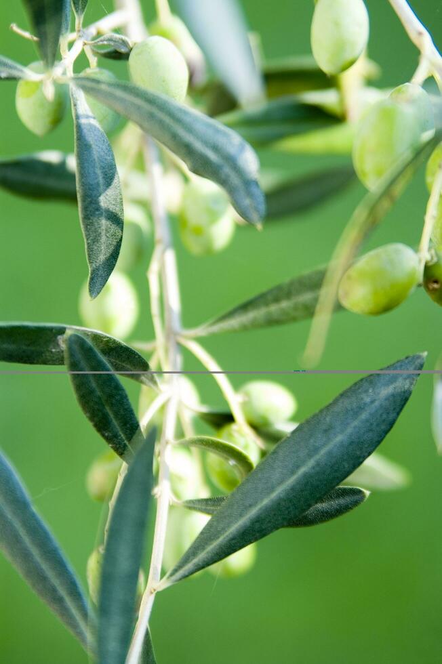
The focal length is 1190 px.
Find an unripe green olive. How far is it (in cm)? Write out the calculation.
Position in the image: (384, 139)
Opposite edges: (360, 181), (403, 104)
Apparent size = sqrt((403 - 360)^2 + (181 - 104)^2) = 88 px
Real size: about 1.7 cm
Distance = focal length * real size / apparent size = 1190 * 1.7 / 88 = 23.0 cm
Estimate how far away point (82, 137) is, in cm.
24.6
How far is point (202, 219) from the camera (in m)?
0.33
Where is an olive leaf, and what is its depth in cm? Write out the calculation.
Position in the image: (304, 466)
Opposite edges: (162, 588), (422, 362)
Apparent size = sqrt((422 - 162)^2 + (588 - 362)^2) = 344 px
Real size: about 7.1 cm
Distance = focal length * real size / apparent size = 1190 * 7.1 / 344 = 24.6 cm
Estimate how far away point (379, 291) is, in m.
0.23
